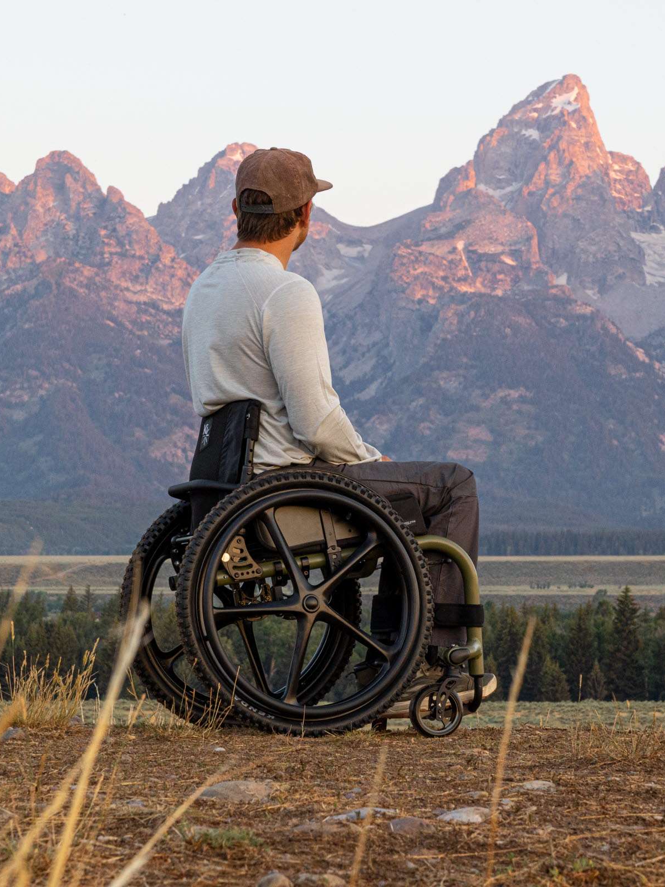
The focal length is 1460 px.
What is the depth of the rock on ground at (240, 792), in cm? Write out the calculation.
Edge pixels: (204, 789), (279, 789)
Actual size ≈ 29.8 cm
Apparent size = 279 − 204 = 75 px
Depth = focal length × actual size ÷ apparent size = 1460 × 29.8 ÷ 75 = 580.1 cm
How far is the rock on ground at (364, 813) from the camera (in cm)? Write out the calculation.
Edge pixels: (324, 820), (393, 809)
Actual size ≈ 25.1 cm
Apparent size = √((393 − 324)² + (820 − 809)²) = 70 px
Depth = focal length × actual size ÷ apparent size = 1460 × 25.1 ÷ 70 = 523.5 cm
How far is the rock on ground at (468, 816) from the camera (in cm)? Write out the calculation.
Edge pixels: (438, 817), (490, 814)
Actual size ≈ 18.6 cm
Apparent size = √((490 − 438)² + (817 − 814)²) = 52 px
Depth = focal length × actual size ÷ apparent size = 1460 × 18.6 ÷ 52 = 522.2 cm
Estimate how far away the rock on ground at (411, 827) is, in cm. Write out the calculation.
Edge pixels: (388, 826), (433, 826)
Actual size ≈ 15.4 cm
Apparent size = 433 − 388 = 45 px
Depth = focal length × actual size ÷ apparent size = 1460 × 15.4 ÷ 45 = 499.6 cm
